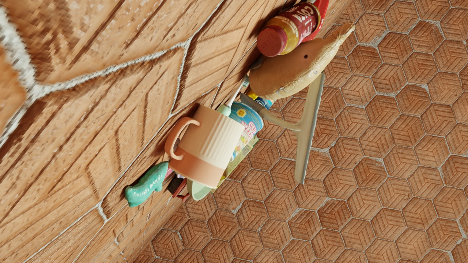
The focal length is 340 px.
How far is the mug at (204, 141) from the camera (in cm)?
50.6
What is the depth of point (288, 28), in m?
0.498
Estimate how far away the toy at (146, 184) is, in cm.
54.5
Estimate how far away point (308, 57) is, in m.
0.562
